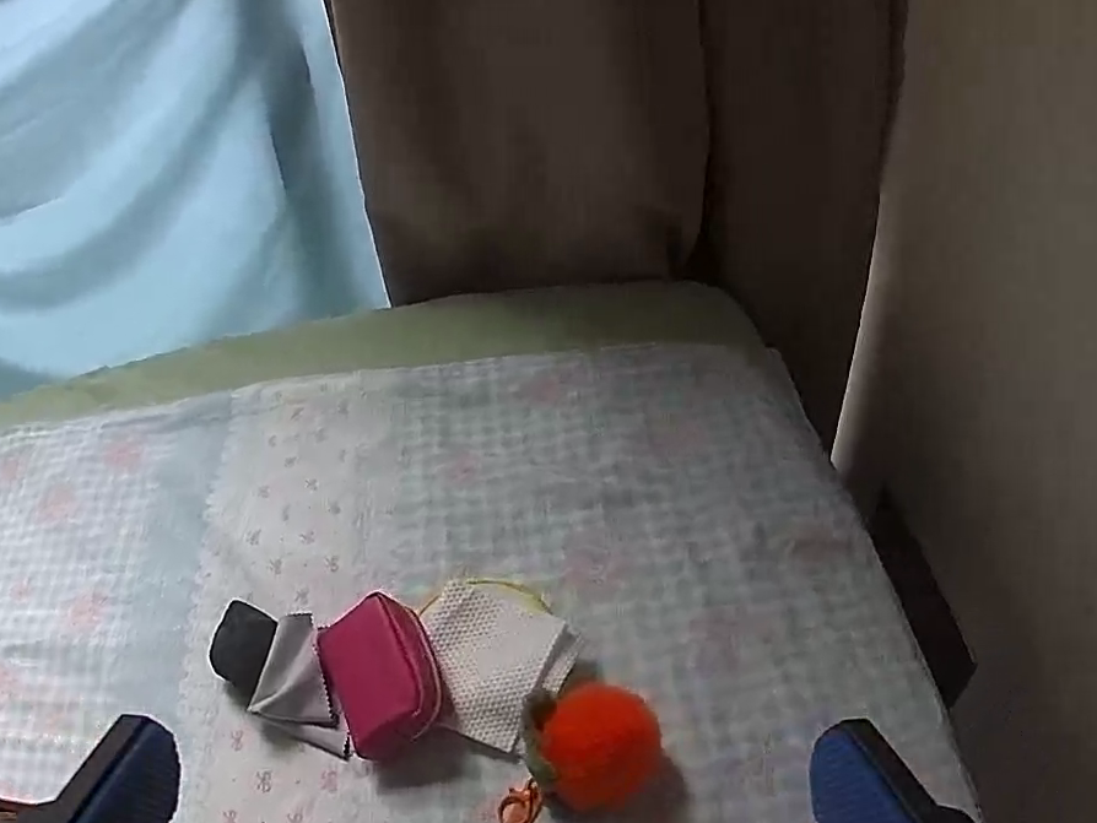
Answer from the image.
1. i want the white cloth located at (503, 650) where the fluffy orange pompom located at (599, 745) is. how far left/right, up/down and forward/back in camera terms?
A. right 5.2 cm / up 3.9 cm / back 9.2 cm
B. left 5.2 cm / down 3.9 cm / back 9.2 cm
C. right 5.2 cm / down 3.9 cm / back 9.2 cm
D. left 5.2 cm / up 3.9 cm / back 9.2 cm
C
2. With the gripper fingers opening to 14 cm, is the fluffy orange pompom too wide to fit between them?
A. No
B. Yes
A
